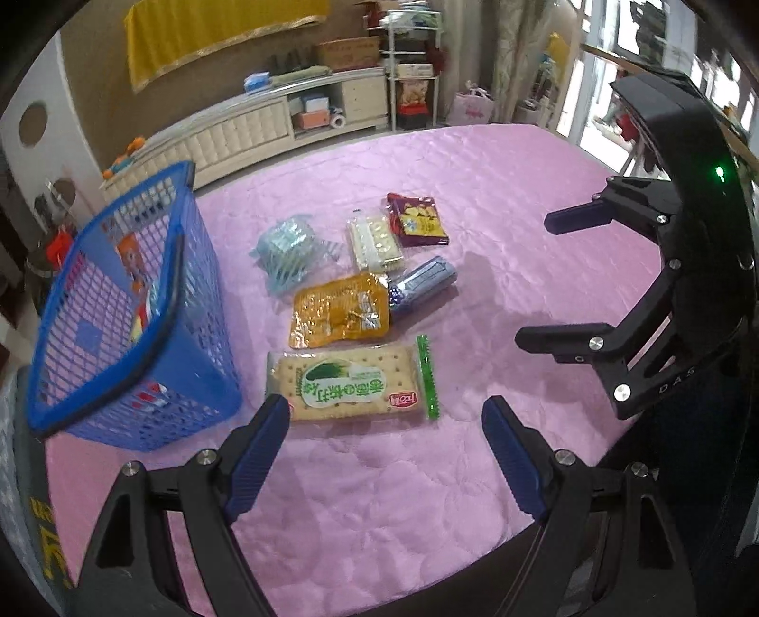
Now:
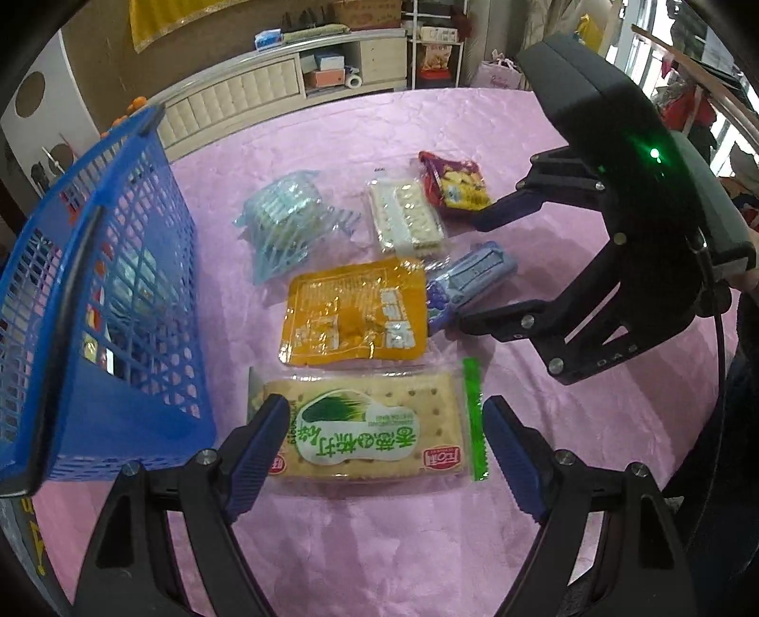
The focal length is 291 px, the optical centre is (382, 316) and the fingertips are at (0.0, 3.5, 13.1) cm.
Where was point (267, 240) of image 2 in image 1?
[278, 266]
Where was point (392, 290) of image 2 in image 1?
[365, 293]
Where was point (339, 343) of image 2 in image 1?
[330, 331]
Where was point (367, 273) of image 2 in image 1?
[349, 284]
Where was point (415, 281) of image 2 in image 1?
[380, 286]
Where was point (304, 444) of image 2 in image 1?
[308, 395]
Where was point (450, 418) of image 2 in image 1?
[408, 373]
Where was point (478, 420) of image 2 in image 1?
[430, 376]
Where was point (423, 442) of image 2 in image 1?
[389, 389]
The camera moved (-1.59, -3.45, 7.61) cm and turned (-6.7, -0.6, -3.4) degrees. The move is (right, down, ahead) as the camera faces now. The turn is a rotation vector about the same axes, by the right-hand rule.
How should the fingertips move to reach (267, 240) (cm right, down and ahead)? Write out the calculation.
Same point in image 1: (278, 266)
Lens distortion: small
Corrected for the turn = (278, 266) rotated by (6.7, 0.6, 3.4) degrees = (283, 224)
Parallax in x = 283 - 267 = 16 px
Pixels from centre = 283 - 382 = -99 px
Depth = (focal length · move right - pixels from centre · move ahead) / parallax = (291 · (-1.59) - (-99) · 7.61) / 16 = (-462.69 - (-753.39)) / 16 = 290.7 / 16 = 18.2 cm
Right of the camera ≈ -7.8 cm
Down from the camera ≈ -5.1 cm
From the fingertips = (right, down, depth) - fingertips = (-7.8, -5.1, 18.2) - (0.0, 3.5, 13.1) = (-7.8, -8.6, 5.1) cm
Between the fingers? no
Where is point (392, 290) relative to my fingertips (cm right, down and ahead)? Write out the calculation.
Same point in image 1: (365, 293)
Lens distortion: small
Corrected for the turn = (365, 293) rotated by (6.7, 0.6, 3.4) degrees = (370, 257)
Parallax in y = 257 - 290 = -33 px
Pixels from centre = 257 - 316 = -59 px
Depth = (focal length · move down - pixels from centre · move ahead) / parallax = (291 · (-3.45) - (-59) · 7.61) / (-33) = (-1003.95 - (-448.99)) / (-33) = -554.96 / (-33) = 16.8 cm
Right of the camera = (x - centre x) · depth / focal length = (392 - 382) · 16.8 / 291 = 0.6 cm
Down from the camera = (y - centre y) · depth / focal length = (290 - 316) · 16.8 / 291 = -1.5 cm
From the fingertips = (right, down, depth) - fingertips = (0.6, -1.5, 16.8) - (0.0, 3.5, 13.1) = (0.6, -5.0, 3.7) cm
Between the fingers? no
